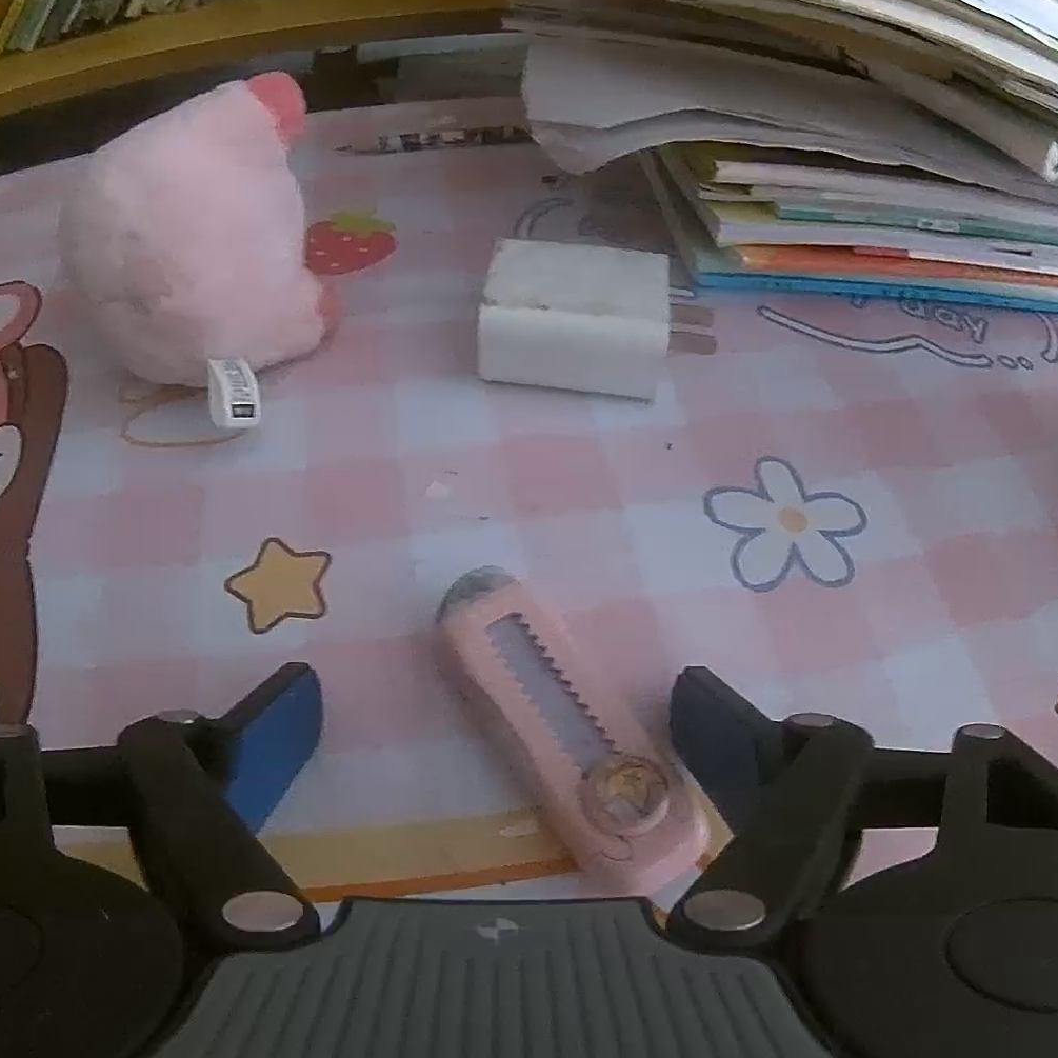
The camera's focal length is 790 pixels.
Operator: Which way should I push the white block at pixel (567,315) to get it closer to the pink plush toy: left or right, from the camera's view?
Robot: Left
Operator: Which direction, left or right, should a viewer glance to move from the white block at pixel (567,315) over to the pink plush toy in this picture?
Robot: Left
